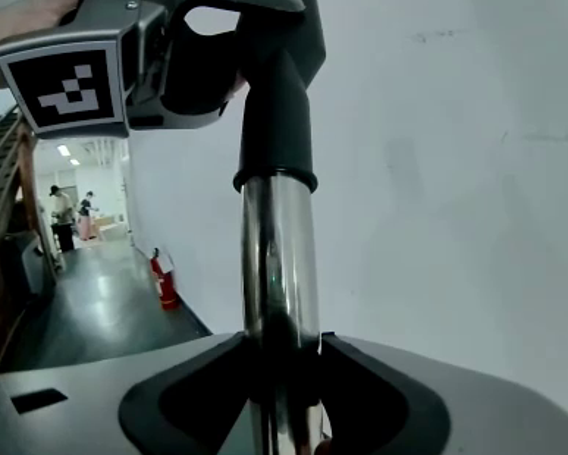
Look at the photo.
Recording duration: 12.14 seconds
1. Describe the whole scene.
A shiny metal tube with a black upper part stands upright in front of a plain pale wall. On the left, a corridor with a dark, glossy floor leads to a bright room where people are standing. A red fire extinguisher sits by the wall.
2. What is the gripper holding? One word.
Tube
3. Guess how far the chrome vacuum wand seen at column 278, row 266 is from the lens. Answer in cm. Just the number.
9.6
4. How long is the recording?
The recording lasts 12.14 seconds.
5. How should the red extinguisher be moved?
Lift it upright by its handle and avoid squeezing the lever.
